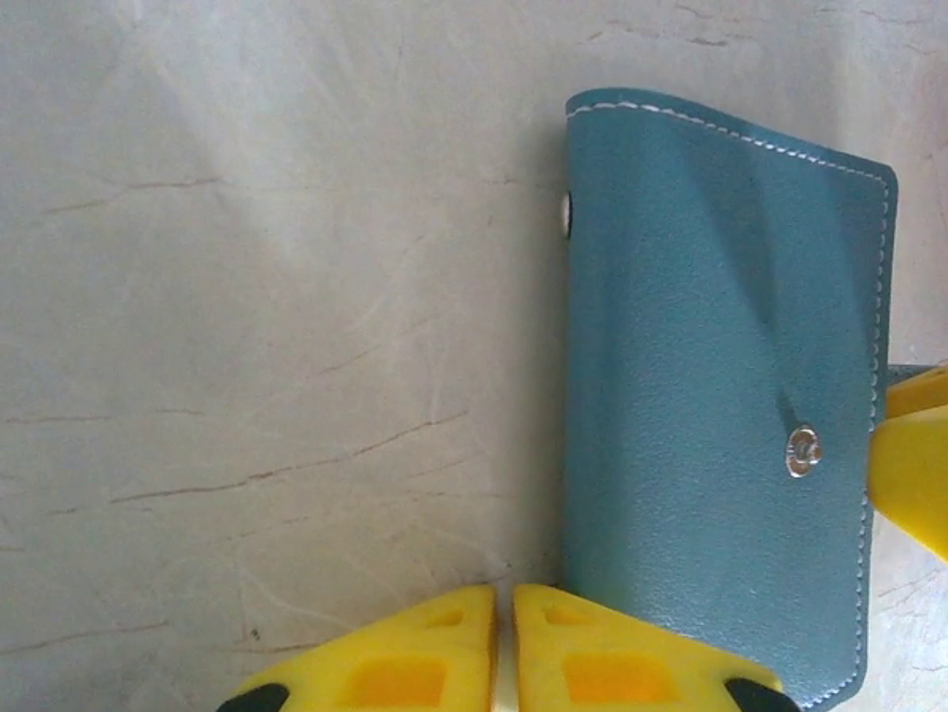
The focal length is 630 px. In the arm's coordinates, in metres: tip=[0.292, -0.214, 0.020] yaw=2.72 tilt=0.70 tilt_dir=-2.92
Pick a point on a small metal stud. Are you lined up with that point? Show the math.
Small metal stud: pixel (806, 449)
Going straight down, the gripper lands at: (494, 612)
Error right in the image ~ 0.054 m
Error up in the image ~ 0.022 m
Image right, in the arm's axes = (cos(yaw), sin(yaw)) = (cos(2.72), sin(2.72)) = (-0.912, 0.409)
Image up, in the arm's axes = (-sin(yaw), cos(yaw)) = (-0.409, -0.912)
Move = error right * image right + error up * image up = 0.054 * (-0.912, 0.409) + 0.022 * (-0.409, -0.912) = (-0.058, 0.002) m
Goal = tip + move = (0.292, -0.214) + (-0.058, 0.002) = (0.234, -0.212) m
Distance to move = sqrt((-0.058)**2 + 0.002**2) = 0.058 m
Lined up (within 0.02 m)? 0.058 >= 0.02, so no
